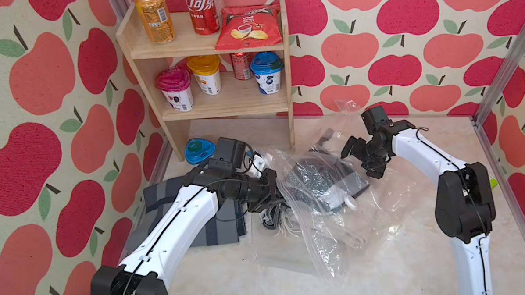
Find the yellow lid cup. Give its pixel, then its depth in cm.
(205, 68), 92.7 cm
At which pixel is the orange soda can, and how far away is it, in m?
(157, 22), 0.751 m
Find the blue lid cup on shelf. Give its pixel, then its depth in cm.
(266, 67), 93.9 cm
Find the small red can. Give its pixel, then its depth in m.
(241, 61), 0.981 m
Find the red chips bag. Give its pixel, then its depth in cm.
(258, 26), 78.8 cm
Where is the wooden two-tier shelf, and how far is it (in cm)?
(186, 79), 89.6 cm
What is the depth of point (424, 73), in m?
1.13
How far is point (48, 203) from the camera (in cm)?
67.6
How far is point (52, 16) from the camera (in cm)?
68.5
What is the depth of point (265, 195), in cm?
69.8
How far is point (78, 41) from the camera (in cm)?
75.8
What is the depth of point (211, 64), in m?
0.93
